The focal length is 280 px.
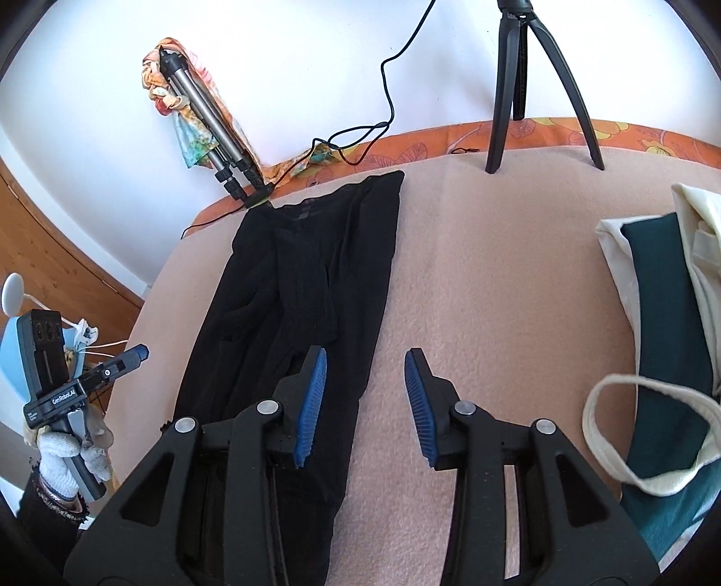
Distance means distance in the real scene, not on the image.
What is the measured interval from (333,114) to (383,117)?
0.074 metres

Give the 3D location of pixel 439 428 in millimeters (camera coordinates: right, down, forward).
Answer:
(22, 42, 71)

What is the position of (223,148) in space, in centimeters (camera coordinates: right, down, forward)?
(-21.9, -21.6, 36.1)

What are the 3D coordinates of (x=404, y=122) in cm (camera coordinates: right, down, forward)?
(5.9, -22.6, 33.8)

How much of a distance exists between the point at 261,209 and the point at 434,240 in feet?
0.804

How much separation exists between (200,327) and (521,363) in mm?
322

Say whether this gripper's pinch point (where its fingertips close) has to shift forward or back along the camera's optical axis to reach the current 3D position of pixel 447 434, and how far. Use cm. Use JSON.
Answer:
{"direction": "back", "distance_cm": 5.9}

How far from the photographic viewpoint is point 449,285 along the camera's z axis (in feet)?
0.631

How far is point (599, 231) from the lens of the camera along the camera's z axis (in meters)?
0.148

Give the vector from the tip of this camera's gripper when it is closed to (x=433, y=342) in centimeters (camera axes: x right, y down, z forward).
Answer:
(4.5, 0.1, 4.5)

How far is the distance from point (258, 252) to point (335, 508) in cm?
26.4

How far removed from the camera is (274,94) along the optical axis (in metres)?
0.326

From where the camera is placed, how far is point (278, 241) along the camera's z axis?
0.281m

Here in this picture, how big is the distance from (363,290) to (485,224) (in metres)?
0.113

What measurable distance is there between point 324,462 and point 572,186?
0.979ft

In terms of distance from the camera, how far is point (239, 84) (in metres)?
0.310

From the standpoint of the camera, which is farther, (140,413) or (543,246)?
(140,413)

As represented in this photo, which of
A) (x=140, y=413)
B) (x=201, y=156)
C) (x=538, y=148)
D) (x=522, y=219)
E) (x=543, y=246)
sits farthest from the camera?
(x=201, y=156)

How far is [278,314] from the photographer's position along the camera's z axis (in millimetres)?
237

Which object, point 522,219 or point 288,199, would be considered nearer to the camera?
point 522,219

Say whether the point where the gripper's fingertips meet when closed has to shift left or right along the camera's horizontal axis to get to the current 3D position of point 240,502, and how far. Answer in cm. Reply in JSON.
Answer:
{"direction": "left", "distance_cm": 2.7}

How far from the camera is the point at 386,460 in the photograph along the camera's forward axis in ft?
0.472

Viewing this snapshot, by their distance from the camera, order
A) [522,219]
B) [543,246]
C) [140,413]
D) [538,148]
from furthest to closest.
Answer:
[140,413], [538,148], [522,219], [543,246]

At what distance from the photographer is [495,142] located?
21.6cm

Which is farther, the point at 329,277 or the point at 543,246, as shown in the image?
the point at 329,277

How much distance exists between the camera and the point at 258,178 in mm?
407

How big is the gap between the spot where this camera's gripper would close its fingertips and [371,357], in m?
0.055
